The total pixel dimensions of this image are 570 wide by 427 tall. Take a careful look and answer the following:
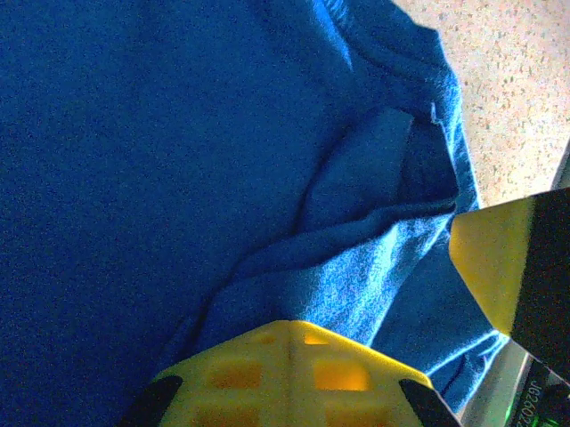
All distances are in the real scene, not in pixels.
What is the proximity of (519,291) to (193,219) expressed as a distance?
0.087 meters

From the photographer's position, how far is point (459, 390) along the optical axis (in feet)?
0.484

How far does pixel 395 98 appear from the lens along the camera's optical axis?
0.426 ft

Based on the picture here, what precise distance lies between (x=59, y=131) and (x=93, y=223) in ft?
0.078

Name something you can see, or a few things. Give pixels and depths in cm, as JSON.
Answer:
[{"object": "t-shirt", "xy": [356, 276], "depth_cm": 10.6}]

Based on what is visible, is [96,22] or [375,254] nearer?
[96,22]

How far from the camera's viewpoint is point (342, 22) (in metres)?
0.118

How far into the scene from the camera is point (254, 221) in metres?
0.109

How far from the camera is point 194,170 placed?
100 millimetres

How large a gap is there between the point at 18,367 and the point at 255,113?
0.090 meters

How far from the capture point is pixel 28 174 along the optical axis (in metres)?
0.080

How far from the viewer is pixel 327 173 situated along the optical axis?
4.48 inches

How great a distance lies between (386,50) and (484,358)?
0.460ft

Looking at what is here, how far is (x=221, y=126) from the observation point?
0.338 feet

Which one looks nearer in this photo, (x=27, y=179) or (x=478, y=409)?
(x=27, y=179)

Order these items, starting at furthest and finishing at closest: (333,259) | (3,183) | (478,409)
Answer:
(478,409) > (333,259) > (3,183)

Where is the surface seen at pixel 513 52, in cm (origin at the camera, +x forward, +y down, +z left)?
(19.7, -9.2, -13.1)

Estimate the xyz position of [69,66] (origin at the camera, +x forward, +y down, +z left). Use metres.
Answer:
(0.083, -0.036, 0.052)
